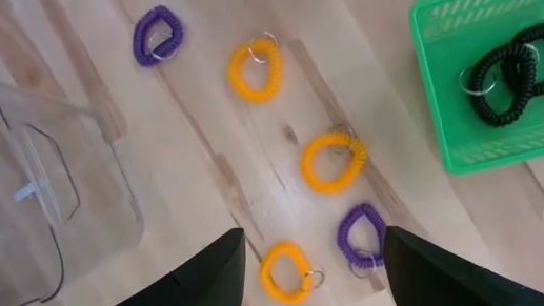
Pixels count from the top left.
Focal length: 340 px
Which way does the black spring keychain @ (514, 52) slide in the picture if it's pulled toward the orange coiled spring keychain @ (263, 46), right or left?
left

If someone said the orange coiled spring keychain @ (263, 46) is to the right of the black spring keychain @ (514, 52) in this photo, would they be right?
no

